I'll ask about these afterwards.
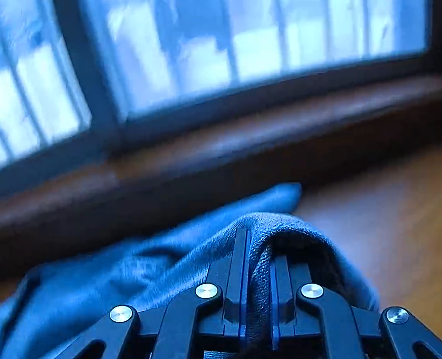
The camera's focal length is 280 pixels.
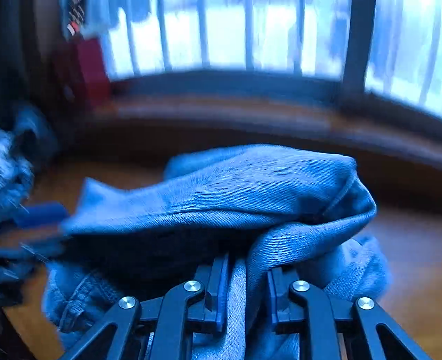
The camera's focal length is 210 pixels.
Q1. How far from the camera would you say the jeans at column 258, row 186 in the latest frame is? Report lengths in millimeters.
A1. Approx. 98 mm

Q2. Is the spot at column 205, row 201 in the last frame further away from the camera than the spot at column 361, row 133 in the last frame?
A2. No

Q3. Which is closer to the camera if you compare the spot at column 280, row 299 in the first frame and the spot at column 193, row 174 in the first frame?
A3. The spot at column 280, row 299 in the first frame

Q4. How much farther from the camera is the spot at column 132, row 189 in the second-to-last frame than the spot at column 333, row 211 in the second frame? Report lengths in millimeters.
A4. 309 mm

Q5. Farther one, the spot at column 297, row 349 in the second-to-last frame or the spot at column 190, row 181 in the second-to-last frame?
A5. The spot at column 190, row 181 in the second-to-last frame

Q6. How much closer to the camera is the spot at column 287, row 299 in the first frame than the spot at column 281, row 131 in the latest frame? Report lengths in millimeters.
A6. 256 mm

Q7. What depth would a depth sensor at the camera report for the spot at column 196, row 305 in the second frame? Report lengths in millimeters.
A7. Approx. 69 mm

